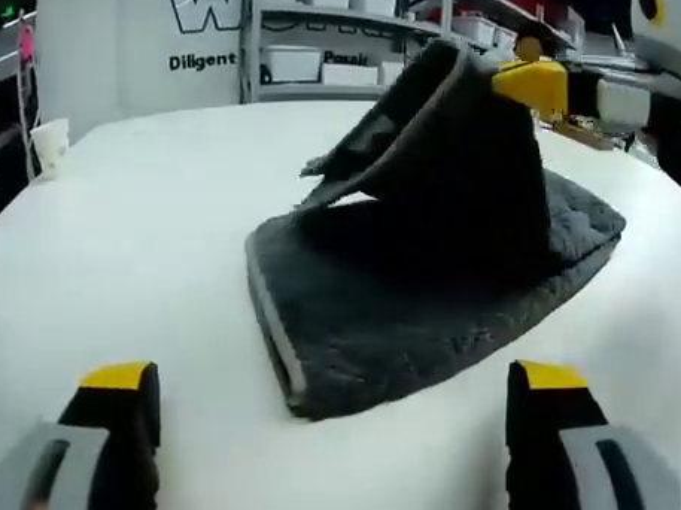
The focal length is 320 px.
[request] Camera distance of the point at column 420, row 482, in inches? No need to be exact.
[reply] 4 inches
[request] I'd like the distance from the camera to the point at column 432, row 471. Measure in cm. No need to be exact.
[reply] 10 centimeters
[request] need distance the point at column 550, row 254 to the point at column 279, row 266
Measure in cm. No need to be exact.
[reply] 19 centimeters
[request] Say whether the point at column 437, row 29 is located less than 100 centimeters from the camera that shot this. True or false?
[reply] false
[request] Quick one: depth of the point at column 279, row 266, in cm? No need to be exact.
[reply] 19 centimeters
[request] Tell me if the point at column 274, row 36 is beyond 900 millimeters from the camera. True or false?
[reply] true
